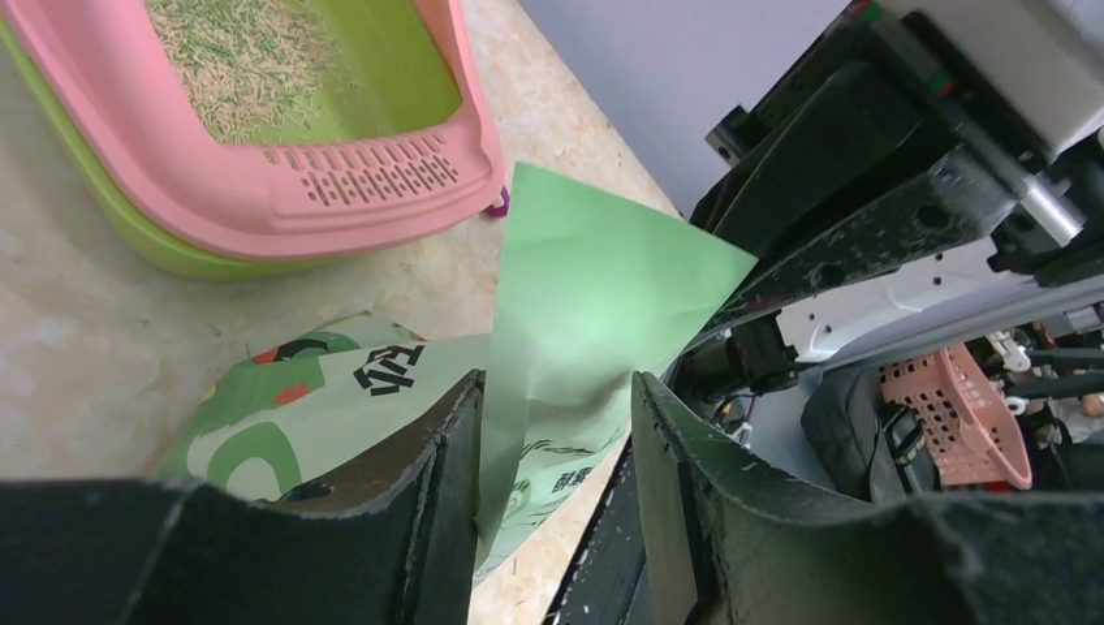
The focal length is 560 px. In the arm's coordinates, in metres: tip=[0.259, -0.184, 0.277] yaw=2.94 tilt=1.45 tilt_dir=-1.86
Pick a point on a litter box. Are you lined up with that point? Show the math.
Litter box: at (346, 185)
Where the gripper would land if lowered straight down: (561, 385)
Offset right in the picture ≈ -0.039 m
Offset up in the picture ≈ 0.181 m
Picture right, in the arm's axes = (cos(yaw), sin(yaw)) = (cos(2.94), sin(2.94)) = (-0.980, 0.200)
Picture up, in the arm's axes = (-sin(yaw), cos(yaw)) = (-0.200, -0.980)
Move = offset right · picture right + offset up · picture up = -0.039 · (-0.980, 0.200) + 0.181 · (-0.200, -0.980) = (0.002, -0.185) m
New position = tip + move = (0.259, -0.184) + (0.002, -0.185) = (0.261, -0.369) m
Length of the move = √(0.002² + (-0.185)²) = 0.185 m
Lined up (within 0.02 m)? 0.185 ≥ 0.02, so no
